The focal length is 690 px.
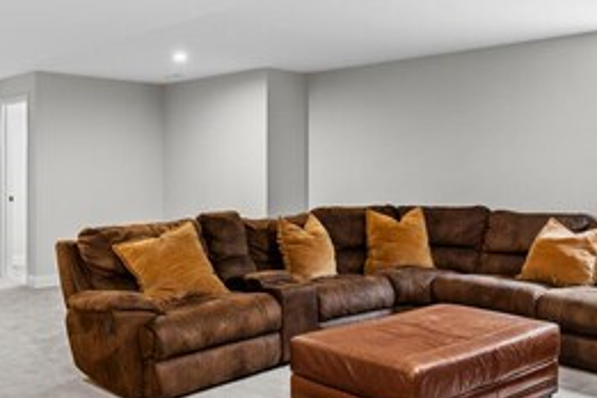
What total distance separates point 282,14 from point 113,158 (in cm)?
375

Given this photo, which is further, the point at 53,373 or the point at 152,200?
the point at 152,200

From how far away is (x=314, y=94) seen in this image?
7.66m

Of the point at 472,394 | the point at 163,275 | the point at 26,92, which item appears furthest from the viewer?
the point at 26,92

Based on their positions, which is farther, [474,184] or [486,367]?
[474,184]

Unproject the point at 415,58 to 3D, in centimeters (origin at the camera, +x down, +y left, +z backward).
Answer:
(-137, -113, -664)

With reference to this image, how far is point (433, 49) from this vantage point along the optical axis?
615 centimetres

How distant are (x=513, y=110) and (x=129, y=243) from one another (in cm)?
348

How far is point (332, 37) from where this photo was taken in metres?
5.66

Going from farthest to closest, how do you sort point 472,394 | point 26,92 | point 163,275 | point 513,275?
point 26,92 → point 513,275 → point 163,275 → point 472,394

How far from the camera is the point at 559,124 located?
567cm

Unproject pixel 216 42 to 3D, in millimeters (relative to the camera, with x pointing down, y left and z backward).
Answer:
(-1350, 708, -5841)

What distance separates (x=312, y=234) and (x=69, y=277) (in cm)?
191

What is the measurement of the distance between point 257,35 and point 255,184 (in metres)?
2.18

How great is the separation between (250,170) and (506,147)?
2.75 m

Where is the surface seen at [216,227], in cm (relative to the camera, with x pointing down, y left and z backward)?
(20, 60, -499)

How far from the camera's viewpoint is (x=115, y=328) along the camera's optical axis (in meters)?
3.87

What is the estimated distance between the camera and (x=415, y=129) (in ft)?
22.0

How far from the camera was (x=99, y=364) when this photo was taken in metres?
4.01

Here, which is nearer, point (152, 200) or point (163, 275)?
point (163, 275)

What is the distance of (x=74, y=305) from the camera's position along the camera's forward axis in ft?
13.5

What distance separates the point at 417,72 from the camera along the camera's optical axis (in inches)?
262

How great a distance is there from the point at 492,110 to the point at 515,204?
2.79 ft
